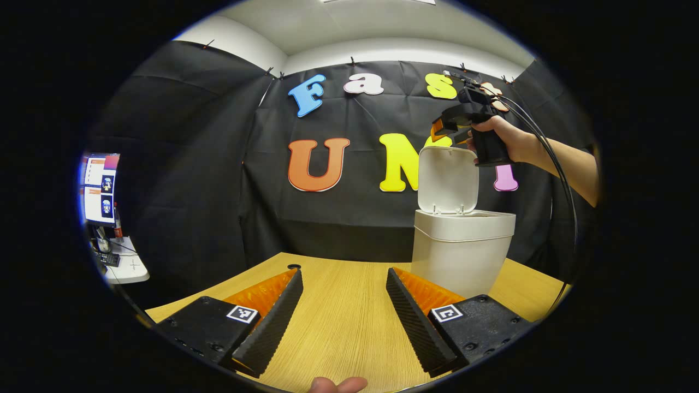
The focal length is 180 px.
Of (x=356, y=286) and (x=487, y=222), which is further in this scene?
(x=356, y=286)

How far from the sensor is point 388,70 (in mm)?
749

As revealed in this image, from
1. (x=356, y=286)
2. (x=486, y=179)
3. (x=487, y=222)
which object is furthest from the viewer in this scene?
(x=486, y=179)

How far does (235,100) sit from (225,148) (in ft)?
1.073

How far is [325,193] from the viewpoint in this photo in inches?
30.18

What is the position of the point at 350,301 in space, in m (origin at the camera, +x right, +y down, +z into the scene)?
(0.011, 0.301, 0.390)

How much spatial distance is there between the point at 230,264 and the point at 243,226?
9.80 inches

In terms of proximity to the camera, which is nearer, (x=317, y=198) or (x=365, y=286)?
(x=365, y=286)

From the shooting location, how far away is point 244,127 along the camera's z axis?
0.776 m

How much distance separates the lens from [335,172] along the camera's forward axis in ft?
2.511

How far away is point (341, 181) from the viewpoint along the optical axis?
759 mm

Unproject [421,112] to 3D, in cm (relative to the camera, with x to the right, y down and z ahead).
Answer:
(37.8, -50.5, 71.9)

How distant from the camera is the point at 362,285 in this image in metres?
0.492

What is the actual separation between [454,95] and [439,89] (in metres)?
0.096

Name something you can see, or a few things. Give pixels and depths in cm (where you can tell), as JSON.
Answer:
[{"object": "wooden table", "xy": [338, 316], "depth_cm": 31.8}, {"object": "monitor", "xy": [98, 189]}, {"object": "cable", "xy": [557, 169]}, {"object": "white desktop bin", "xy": [462, 254]}]

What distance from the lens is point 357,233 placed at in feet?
2.440

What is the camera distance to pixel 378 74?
0.760 meters

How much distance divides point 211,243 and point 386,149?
95.2cm
